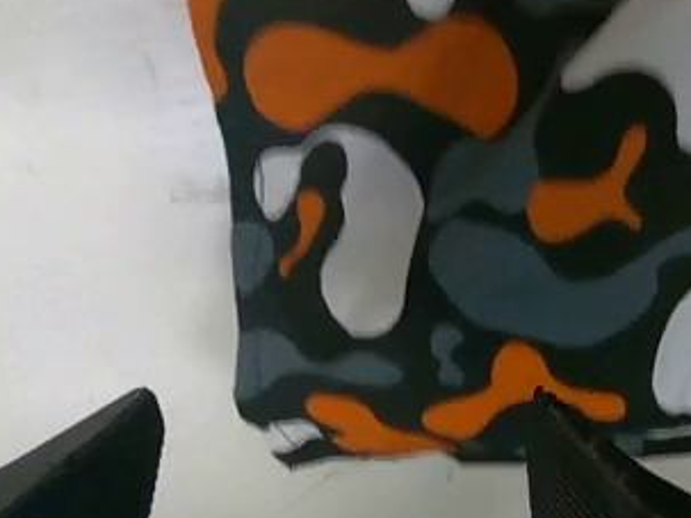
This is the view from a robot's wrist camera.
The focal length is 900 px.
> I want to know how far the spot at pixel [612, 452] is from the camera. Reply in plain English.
111 millimeters.
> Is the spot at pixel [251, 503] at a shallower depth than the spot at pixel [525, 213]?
no
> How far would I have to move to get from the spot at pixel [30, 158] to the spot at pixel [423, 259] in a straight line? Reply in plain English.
roughly 97 millimeters
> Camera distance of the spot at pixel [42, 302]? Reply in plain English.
The camera is 244 millimeters from the spot at pixel [42, 302].
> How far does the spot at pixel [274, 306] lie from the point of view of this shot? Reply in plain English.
223 millimeters.
